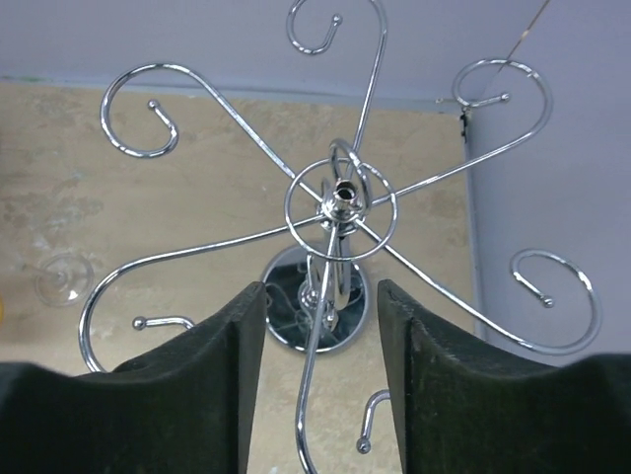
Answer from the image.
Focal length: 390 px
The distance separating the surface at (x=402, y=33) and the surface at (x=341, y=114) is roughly 13.8 cm.
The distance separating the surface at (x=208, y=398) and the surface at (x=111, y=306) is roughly 48.0 cm.
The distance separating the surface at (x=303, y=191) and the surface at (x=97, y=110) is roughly 32.7 cm.
